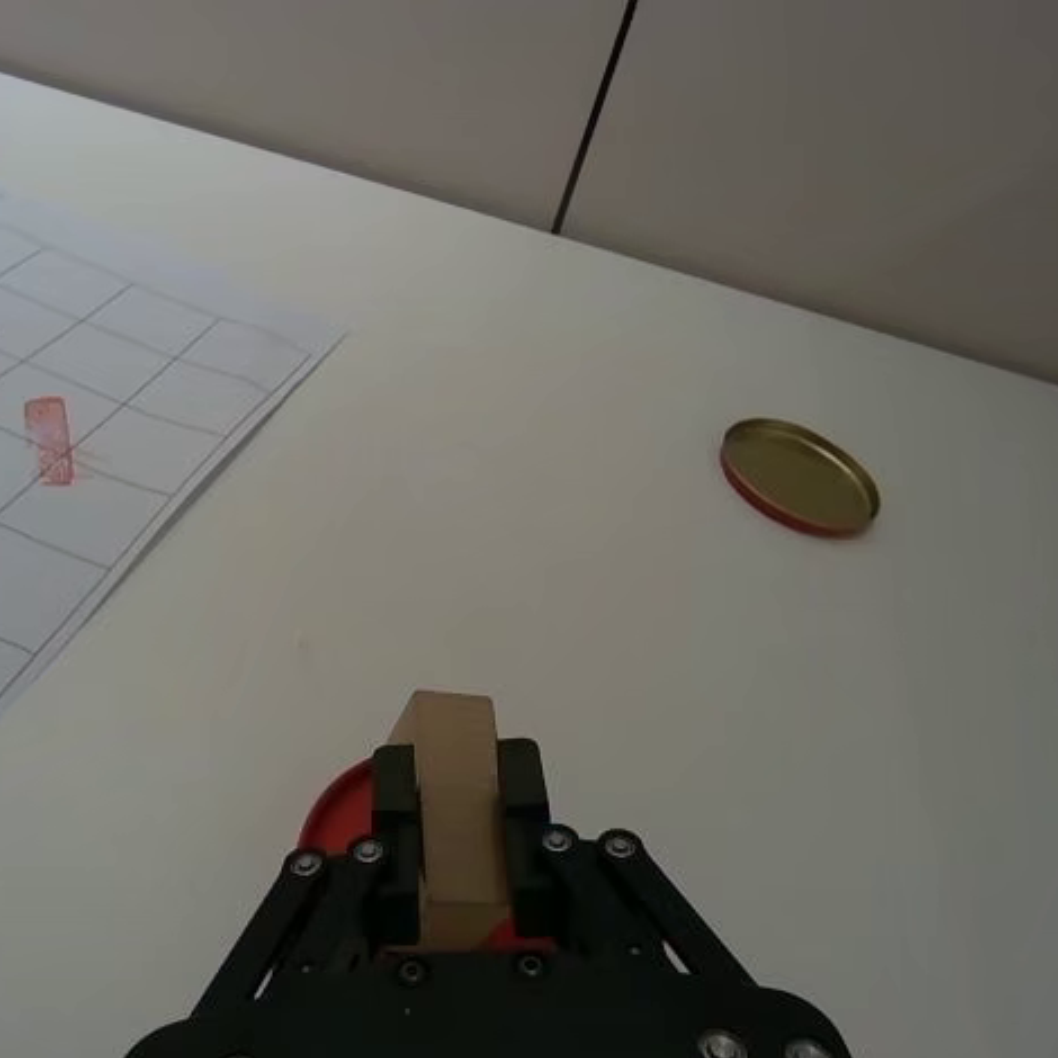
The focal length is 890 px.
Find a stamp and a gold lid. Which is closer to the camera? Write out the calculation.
Stamp: at (451, 813), depth ≈ 16.2 cm
Gold lid: at (795, 473), depth ≈ 35.1 cm
Depths: 16.2 < 35.1
Closer: stamp
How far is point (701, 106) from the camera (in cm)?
41.7
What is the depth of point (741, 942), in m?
0.212
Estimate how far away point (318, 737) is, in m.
0.224
